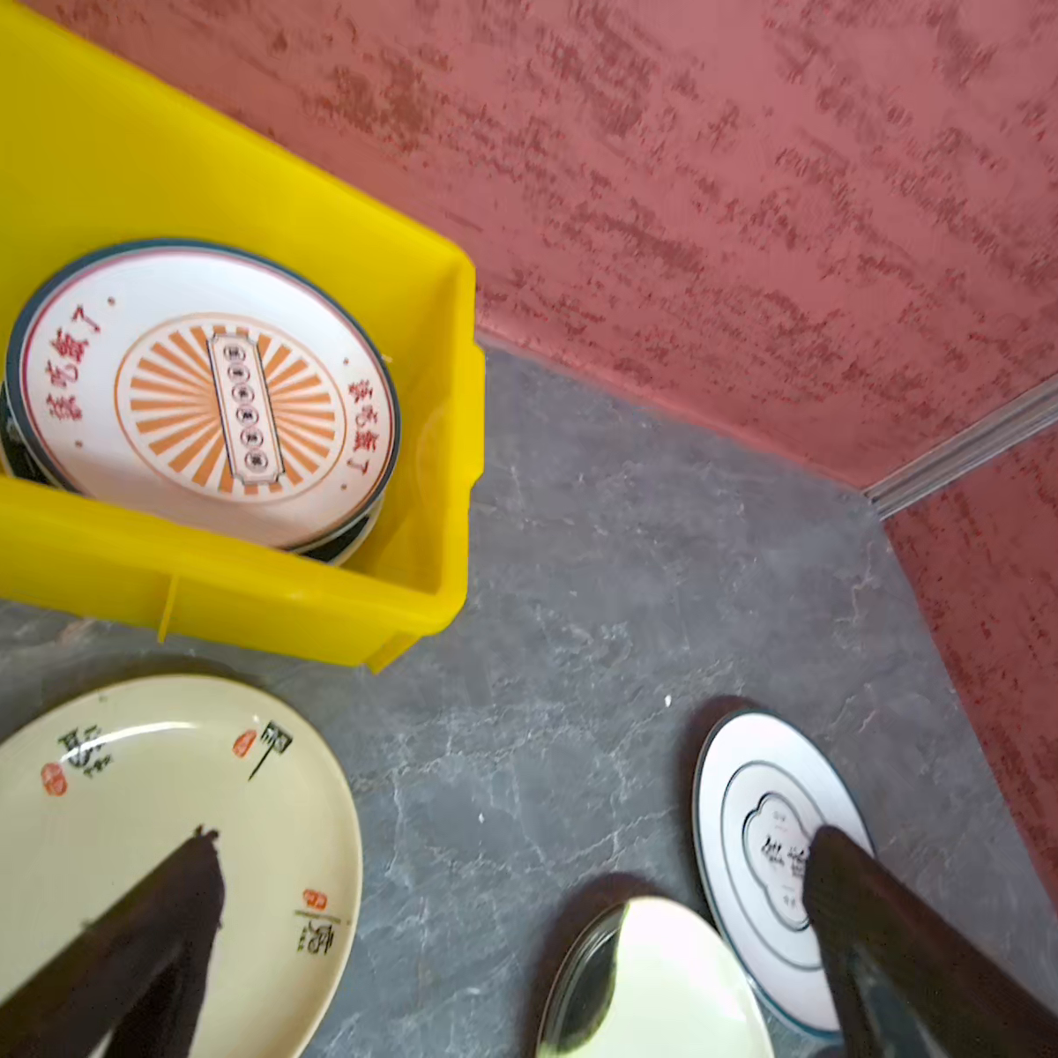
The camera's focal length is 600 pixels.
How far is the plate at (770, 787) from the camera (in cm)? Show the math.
True size ~ 17.1 cm
Opposite edges: (752, 982), (799, 732)
Apparent size = sqrt((799 - 752)**2 + (982 - 732)**2) = 254 px
Distance = focal length * true size / apparent size = 600 * 17.1 / 254 = 40.4 cm
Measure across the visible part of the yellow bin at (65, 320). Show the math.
True size ~ 24.6 cm
Opposite edges: (19, 599), (109, 56)
Apparent size = sqrt((109 - 19)**2 + (599 - 56)**2) = 550 px
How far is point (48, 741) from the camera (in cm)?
22.6
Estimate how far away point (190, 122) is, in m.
0.307
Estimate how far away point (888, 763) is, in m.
0.531
